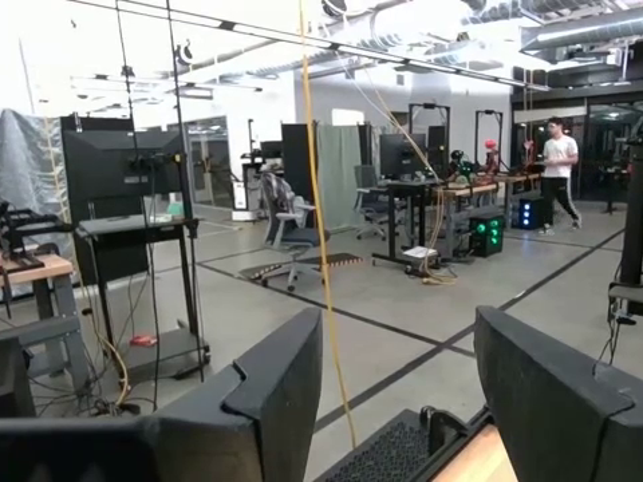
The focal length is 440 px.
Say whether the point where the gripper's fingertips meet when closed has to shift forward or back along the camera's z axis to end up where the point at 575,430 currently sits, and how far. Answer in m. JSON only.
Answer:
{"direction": "back", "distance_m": 0.046}

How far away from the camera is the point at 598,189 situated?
6.155 meters

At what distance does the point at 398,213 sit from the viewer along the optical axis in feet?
18.902

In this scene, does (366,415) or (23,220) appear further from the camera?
(23,220)

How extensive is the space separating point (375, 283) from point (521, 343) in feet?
14.834

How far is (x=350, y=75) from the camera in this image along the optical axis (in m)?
6.146

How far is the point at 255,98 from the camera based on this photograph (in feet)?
20.547

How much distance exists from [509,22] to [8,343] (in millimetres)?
6376

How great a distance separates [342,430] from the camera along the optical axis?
228.1 centimetres

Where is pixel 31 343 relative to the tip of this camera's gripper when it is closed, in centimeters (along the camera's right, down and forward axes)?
(-151.4, 51.1, 222.9)

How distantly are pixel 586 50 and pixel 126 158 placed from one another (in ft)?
21.230

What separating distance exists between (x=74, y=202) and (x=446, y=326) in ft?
8.932

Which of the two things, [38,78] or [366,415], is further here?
[38,78]

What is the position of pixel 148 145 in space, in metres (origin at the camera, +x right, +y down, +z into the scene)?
(-1.032, -0.573, 2.675)

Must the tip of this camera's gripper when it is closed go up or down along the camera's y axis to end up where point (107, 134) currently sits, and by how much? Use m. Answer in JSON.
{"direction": "up", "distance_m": 0.639}

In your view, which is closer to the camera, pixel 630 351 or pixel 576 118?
pixel 630 351

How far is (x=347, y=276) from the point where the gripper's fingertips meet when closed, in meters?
4.722

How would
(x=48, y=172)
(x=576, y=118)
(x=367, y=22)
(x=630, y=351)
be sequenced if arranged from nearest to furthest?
(x=630, y=351) < (x=48, y=172) < (x=367, y=22) < (x=576, y=118)

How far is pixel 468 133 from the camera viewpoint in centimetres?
646.4

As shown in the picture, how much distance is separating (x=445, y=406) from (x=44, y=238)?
2.571 metres

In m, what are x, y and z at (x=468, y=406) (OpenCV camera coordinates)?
(0.827, 0.932, 2.365)

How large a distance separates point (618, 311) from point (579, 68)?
6439mm

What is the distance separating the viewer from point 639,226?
1066 mm

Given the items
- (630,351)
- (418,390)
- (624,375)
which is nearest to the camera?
(624,375)

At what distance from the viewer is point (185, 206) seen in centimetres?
274.1

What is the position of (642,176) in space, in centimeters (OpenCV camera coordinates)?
(82.1, -16.7, 104.0)

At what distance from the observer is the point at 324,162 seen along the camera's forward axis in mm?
6304
